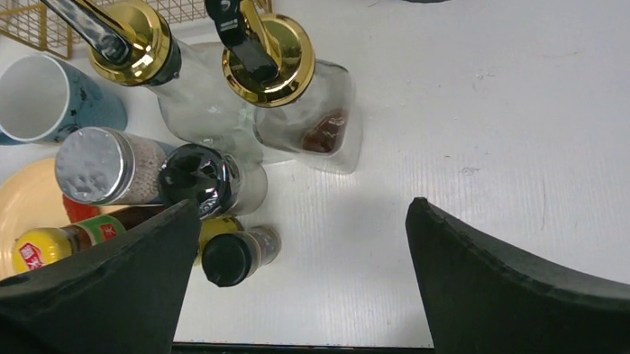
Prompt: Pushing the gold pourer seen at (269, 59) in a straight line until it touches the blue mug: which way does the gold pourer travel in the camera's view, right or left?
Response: left

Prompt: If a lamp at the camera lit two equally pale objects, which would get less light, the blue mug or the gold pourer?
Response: the blue mug

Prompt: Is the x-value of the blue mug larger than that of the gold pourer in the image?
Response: no

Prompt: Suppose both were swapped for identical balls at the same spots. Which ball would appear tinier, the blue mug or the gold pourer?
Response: the blue mug

